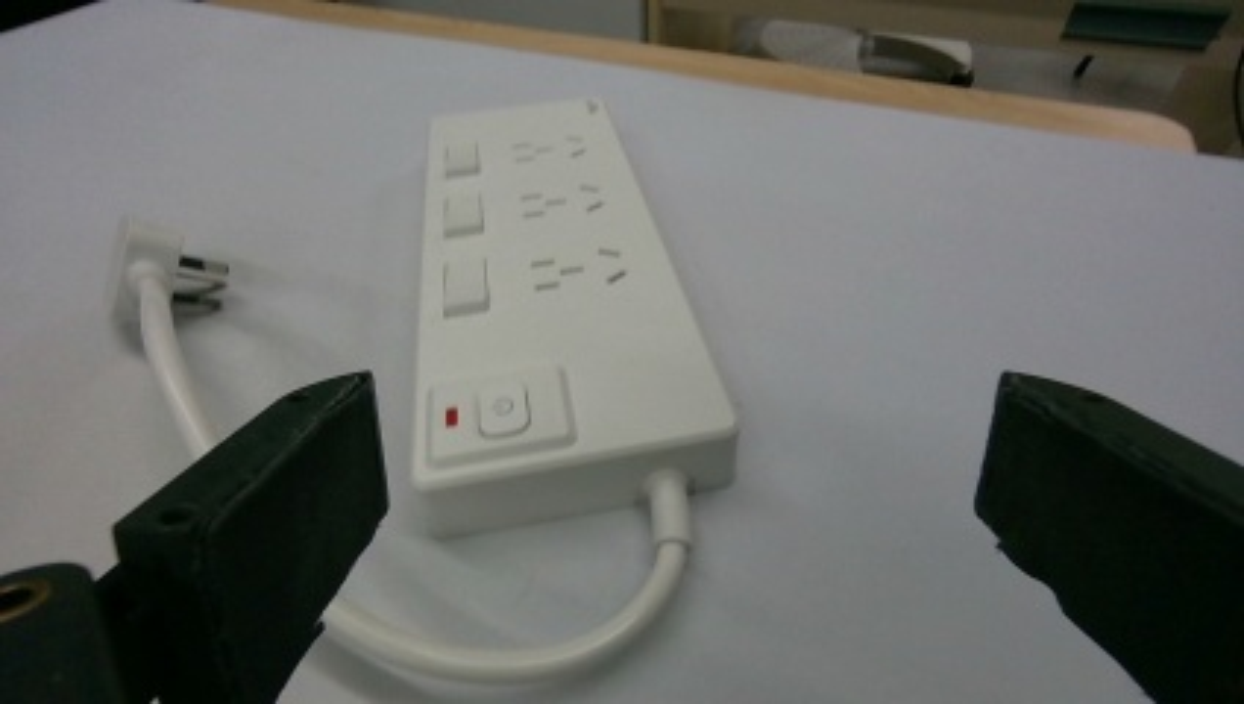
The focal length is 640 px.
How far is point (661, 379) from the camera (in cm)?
17.8
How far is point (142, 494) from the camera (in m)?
0.19
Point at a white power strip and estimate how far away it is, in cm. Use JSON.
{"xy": [573, 400], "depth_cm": 17.4}
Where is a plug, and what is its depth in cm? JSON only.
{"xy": [148, 256], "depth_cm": 21.6}
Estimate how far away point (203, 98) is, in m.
0.39
